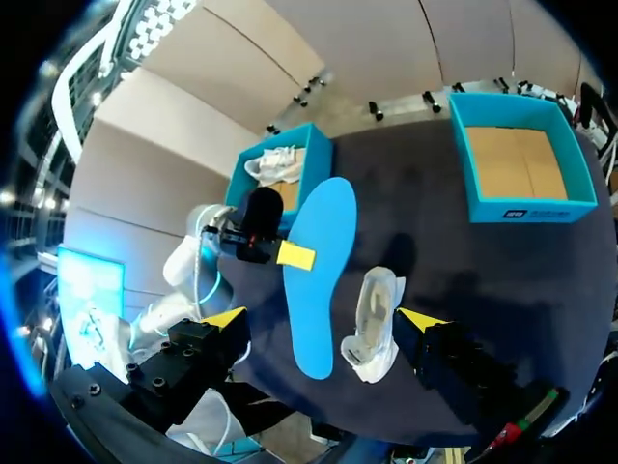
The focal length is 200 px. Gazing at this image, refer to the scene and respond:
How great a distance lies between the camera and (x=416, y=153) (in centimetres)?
50.4

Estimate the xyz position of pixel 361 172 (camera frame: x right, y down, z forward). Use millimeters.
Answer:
(118, -197, 586)

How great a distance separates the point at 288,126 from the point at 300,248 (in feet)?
7.71

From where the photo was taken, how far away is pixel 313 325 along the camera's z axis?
21.9 centimetres

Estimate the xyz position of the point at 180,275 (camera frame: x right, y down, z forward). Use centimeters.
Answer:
(-27.3, 7.1, 31.7)

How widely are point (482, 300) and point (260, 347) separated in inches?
28.36

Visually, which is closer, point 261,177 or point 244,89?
point 261,177

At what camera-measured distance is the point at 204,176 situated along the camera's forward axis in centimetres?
146.4

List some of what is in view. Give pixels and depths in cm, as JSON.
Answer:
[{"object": "insole", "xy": [319, 280], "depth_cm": 21.5}, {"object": "shoe", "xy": [374, 319], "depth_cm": 44.1}]

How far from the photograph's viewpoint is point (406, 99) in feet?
4.54

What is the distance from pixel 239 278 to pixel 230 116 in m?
1.91

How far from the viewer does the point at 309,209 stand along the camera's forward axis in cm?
24.9

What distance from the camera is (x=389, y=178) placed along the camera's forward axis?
0.54 meters

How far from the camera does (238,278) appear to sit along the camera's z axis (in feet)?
2.57

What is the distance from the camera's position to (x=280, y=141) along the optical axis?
63.7cm

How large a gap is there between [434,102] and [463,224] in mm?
1376

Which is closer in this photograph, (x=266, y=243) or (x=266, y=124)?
(x=266, y=243)

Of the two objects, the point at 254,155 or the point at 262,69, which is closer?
the point at 254,155
